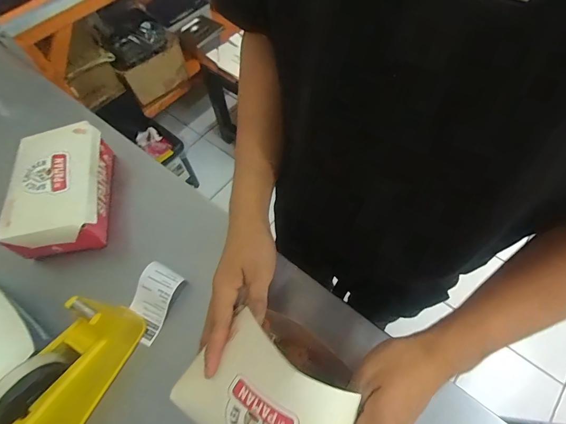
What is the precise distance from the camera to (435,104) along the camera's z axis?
0.53 meters

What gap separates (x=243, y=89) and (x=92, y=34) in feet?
3.59

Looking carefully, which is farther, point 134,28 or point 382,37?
point 134,28

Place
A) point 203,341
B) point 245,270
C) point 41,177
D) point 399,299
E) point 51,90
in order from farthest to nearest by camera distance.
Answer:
point 51,90 > point 399,299 > point 41,177 > point 203,341 > point 245,270

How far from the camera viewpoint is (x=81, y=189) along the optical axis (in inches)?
18.99

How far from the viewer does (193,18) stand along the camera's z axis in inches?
61.16

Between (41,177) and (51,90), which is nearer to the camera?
(41,177)

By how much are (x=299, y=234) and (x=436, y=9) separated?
0.41m

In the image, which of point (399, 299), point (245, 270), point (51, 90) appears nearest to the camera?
point (245, 270)

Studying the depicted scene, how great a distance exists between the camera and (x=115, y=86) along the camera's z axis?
4.509 feet

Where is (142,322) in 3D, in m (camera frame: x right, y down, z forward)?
(-0.179, 0.143, 0.441)

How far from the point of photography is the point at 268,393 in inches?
11.69

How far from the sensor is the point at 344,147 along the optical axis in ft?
1.89

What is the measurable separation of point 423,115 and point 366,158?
0.379 ft

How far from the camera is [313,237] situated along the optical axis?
0.60 meters

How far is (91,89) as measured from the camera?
50.04 inches

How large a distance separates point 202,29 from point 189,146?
1.752 feet

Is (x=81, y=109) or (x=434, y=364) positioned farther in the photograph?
(x=81, y=109)

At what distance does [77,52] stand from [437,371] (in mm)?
1328

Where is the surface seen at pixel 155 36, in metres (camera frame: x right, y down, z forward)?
(-0.472, -0.659, 1.279)

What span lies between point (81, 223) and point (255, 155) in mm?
265

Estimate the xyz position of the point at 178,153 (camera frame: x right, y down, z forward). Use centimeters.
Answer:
(-40.9, -23.2, 135.2)

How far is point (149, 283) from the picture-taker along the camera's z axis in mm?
460
